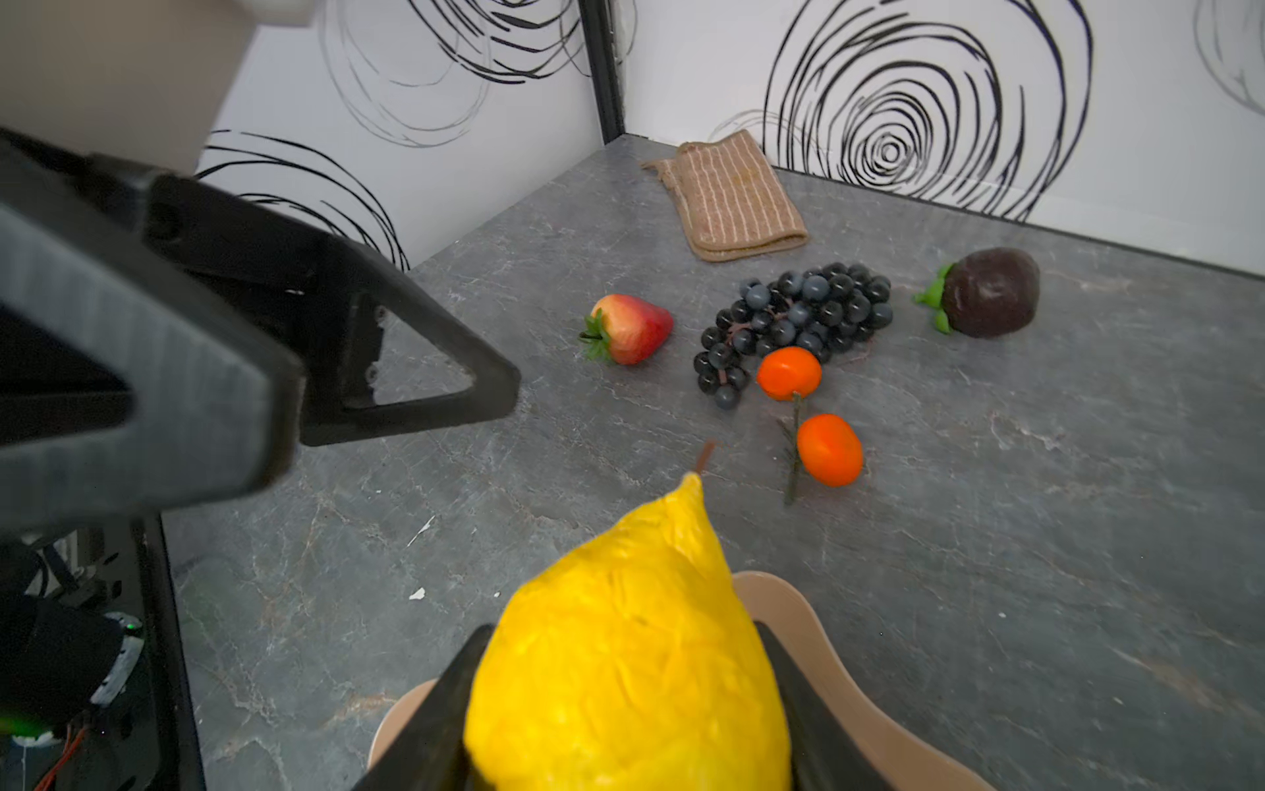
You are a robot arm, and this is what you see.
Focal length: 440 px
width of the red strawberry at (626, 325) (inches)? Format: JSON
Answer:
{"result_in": 2.5}
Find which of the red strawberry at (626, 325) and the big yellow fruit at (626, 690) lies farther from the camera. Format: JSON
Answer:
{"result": "red strawberry"}
